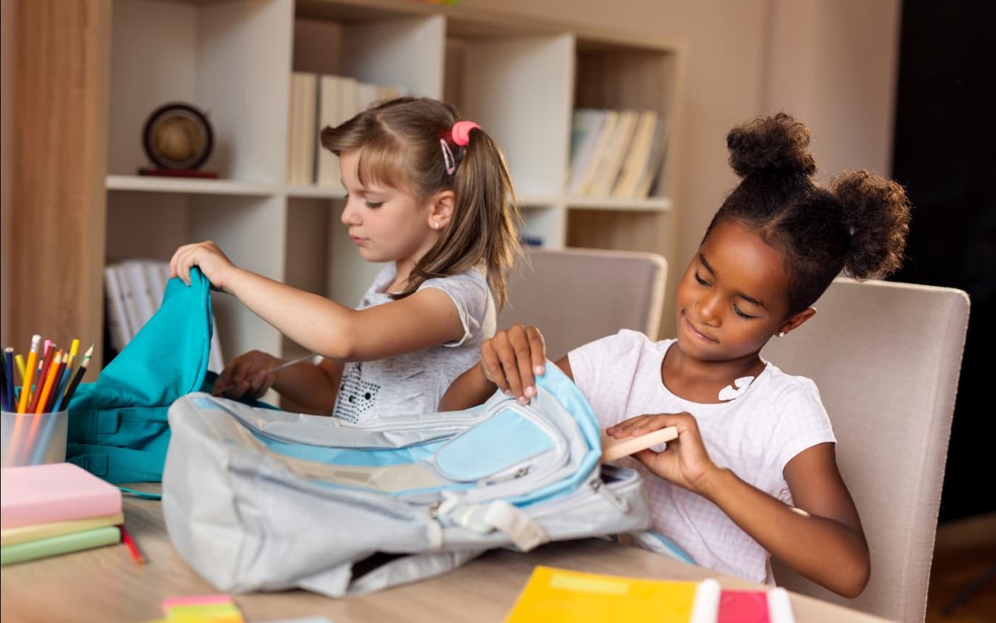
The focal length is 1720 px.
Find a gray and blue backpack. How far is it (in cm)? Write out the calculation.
Position in the image: (386, 487)
Edge pixels: (163, 504), (636, 476)
Apparent span = sqrt((636 - 163)**2 + (504 - 476)**2) = 474 px
True span ~ 38.5 cm
Depth = focal length * true span / apparent span = 1720 * 38.5 / 474 = 139.7 cm
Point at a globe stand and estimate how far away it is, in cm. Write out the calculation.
Position in the image: (177, 173)
Edge pixels: (138, 170), (217, 174)
Apparent span = sqrt((217 - 138)**2 + (174 - 170)**2) = 79 px
True span ~ 12.1 cm
Depth = focal length * true span / apparent span = 1720 * 12.1 / 79 = 263.4 cm
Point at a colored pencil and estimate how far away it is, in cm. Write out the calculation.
Position in the image: (40, 410)
Edge pixels: (25, 461), (60, 349)
Apparent span = sqrt((60 - 25)**2 + (461 - 349)**2) = 117 px
True span ~ 10.2 cm
Depth = focal length * true span / apparent span = 1720 * 10.2 / 117 = 149.9 cm
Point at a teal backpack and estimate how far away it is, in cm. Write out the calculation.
Position in the image: (143, 390)
Edge pixels: (93, 473), (207, 280)
Apparent span = sqrt((207 - 93)**2 + (473 - 280)**2) = 224 px
True span ~ 21.5 cm
Depth = focal length * true span / apparent span = 1720 * 21.5 / 224 = 165.1 cm
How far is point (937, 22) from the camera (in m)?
3.78
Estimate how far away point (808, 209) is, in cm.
166.9
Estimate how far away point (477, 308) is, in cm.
193.1
